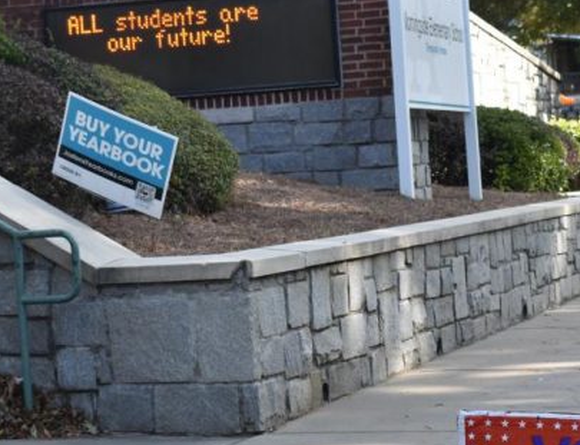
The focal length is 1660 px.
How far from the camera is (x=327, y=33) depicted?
14498 millimetres

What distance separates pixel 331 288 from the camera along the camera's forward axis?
9592 mm

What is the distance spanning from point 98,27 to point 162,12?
62 centimetres

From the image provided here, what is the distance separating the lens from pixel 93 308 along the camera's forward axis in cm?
868

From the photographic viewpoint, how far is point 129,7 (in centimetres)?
1470

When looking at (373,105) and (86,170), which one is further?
(373,105)

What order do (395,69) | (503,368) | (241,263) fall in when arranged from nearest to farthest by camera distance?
(241,263), (503,368), (395,69)

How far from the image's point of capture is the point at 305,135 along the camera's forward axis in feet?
48.3

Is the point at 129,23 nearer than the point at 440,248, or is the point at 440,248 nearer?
the point at 440,248

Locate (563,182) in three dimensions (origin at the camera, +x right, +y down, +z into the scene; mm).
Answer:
(3003, -440, 18211)

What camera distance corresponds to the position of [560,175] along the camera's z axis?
59.0ft

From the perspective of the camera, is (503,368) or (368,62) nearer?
(503,368)

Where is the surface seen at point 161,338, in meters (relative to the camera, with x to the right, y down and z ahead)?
(-0.66, 0.60, 8.55)

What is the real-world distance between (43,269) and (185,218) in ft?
7.47

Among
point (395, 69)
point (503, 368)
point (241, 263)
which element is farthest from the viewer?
point (395, 69)

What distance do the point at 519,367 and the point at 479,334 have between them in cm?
184

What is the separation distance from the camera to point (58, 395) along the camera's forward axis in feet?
28.8

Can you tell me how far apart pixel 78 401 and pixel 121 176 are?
132cm

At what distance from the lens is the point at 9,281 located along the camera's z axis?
29.2 ft

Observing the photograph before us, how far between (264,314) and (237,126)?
251 inches

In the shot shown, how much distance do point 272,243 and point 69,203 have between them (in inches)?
49.9

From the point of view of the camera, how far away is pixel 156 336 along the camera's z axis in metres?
8.56

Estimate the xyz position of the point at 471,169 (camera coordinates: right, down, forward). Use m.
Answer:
(1.66, -0.48, 15.12)
